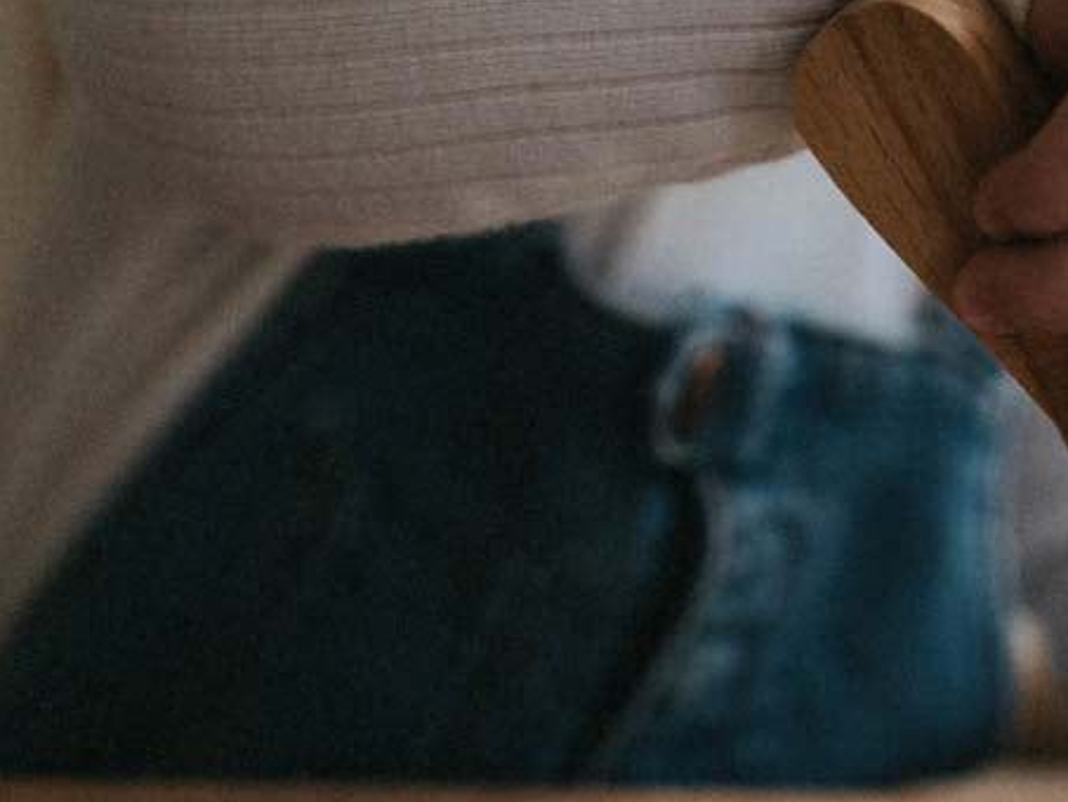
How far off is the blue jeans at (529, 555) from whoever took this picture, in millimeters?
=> 610 millimeters.
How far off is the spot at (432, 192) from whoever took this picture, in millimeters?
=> 441 millimeters.
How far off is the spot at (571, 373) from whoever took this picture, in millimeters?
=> 608 millimeters.
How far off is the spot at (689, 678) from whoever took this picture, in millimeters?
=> 619 millimeters.
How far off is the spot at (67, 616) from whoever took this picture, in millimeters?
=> 621 millimeters.
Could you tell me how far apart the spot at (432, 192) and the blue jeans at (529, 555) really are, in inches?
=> 6.8 inches.
